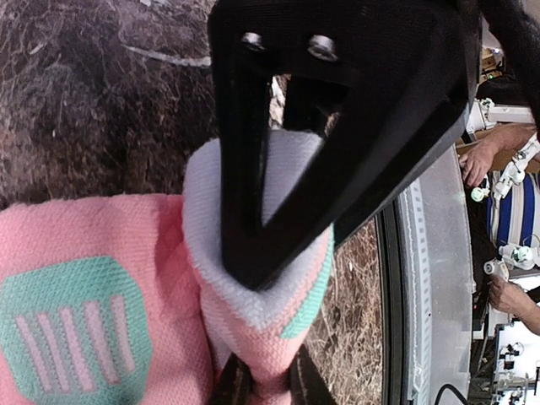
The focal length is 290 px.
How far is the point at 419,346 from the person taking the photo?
0.239 m

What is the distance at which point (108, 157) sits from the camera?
0.087 metres

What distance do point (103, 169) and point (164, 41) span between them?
0.064 meters

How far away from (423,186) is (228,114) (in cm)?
30.3

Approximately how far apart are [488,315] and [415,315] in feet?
2.320

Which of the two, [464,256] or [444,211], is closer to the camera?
[444,211]

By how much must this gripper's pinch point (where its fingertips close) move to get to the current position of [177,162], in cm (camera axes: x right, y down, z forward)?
(-3.5, -7.0, 1.3)

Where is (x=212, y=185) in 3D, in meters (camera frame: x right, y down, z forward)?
(-0.015, -0.005, 0.083)

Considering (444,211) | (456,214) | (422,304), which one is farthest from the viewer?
(456,214)

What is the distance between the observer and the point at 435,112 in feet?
0.231

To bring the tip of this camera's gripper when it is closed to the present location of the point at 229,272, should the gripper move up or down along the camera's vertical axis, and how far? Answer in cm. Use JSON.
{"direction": "up", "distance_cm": 3.5}

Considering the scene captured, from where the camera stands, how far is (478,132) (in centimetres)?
77.2

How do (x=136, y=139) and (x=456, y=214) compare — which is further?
(x=456, y=214)

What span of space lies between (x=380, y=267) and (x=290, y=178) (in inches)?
6.28

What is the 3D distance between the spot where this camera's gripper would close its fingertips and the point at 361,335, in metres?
0.108

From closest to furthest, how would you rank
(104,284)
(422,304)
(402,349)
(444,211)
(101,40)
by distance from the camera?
(104,284) < (101,40) < (402,349) < (422,304) < (444,211)

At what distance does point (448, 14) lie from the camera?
35 millimetres

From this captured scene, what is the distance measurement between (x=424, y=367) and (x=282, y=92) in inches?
12.14

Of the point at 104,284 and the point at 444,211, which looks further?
the point at 444,211

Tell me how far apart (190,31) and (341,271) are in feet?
0.507

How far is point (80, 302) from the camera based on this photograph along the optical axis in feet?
0.207

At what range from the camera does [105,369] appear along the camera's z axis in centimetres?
6.3

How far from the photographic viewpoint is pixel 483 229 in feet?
2.433

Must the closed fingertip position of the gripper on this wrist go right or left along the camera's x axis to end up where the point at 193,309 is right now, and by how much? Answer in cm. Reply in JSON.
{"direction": "left", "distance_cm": 2.4}

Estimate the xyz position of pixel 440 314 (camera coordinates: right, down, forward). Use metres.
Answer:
(0.228, 0.141, 0.305)

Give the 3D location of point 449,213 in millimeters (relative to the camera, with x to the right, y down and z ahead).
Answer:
(296, 16, 396)

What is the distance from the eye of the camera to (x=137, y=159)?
0.310 feet
